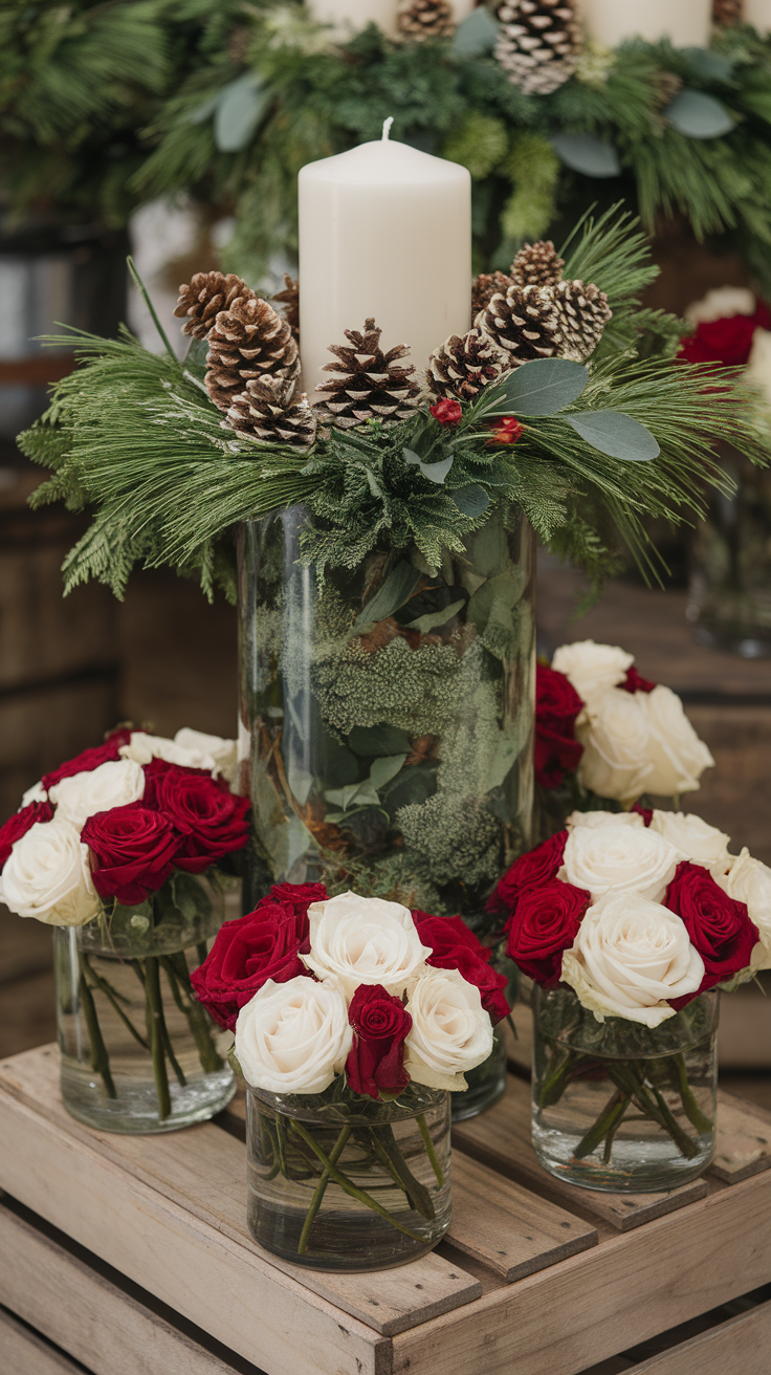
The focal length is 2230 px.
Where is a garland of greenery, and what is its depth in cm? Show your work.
Location: (393, 472)
Edges: (36, 494), (750, 411)
Span in the image = sqrt((750 - 36)^2 + (494 - 411)^2) = 719 px
Physical span: about 37.9 cm
Distance from the camera = focal length * physical span / span in the image = 2230 * 37.9 / 719 = 117.5 cm
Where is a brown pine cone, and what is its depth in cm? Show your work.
Location: (247, 349)
Edges: (210, 395), (277, 313)
Span in the image = sqrt((277 - 210)^2 + (395 - 313)^2) = 106 px
Physical span: about 5.4 cm
Distance from the camera = focal length * physical span / span in the image = 2230 * 5.4 / 106 = 113.6 cm
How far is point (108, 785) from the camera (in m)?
1.236
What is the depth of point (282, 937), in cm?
110.9
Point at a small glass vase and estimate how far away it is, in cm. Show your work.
Location: (141, 1012)
Edges: (133, 1131), (167, 880)
Span in the image = sqrt((167 - 133)^2 + (1131 - 880)^2) = 253 px
Physical span: about 14.0 cm
Distance from the camera = focal length * physical span / span in the image = 2230 * 14.0 / 253 = 123.4 cm
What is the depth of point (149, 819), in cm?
119.0
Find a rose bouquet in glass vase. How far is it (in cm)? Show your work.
Location: (633, 987)
Edges: (616, 1191), (646, 811)
Span in the image = sqrt((646 - 616)^2 + (1191 - 811)^2) = 381 px
Physical span: about 19.9 cm
Distance from the camera = focal length * physical span / span in the image = 2230 * 19.9 / 381 = 116.5 cm
